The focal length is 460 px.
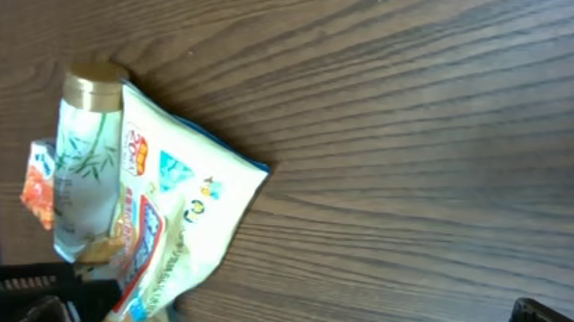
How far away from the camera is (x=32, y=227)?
503 mm

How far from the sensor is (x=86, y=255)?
1.320ft

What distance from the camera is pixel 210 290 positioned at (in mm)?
366

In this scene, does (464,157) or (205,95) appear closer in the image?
(464,157)

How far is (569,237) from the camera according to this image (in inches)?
8.80

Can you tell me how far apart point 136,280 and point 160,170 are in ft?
0.28

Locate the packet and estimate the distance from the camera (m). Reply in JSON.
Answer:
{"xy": [178, 221], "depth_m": 0.321}

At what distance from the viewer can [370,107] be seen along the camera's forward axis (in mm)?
268

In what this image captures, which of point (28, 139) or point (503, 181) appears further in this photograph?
point (28, 139)

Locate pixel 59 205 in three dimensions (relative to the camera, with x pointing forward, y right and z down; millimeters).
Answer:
(387, -195, 38)

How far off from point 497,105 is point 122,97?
26.4 centimetres

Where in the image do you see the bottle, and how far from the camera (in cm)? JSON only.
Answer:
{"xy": [90, 150], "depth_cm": 36.1}

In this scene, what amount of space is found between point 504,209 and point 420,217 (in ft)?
0.15

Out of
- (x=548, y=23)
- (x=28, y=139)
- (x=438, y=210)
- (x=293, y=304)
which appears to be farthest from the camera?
(x=28, y=139)

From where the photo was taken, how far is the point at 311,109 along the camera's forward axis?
11.41 inches

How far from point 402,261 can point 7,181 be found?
0.46m

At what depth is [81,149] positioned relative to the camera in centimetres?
35.8

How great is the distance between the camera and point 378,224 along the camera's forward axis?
0.912 feet

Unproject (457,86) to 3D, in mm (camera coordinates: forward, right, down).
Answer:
(240, 90, -40)
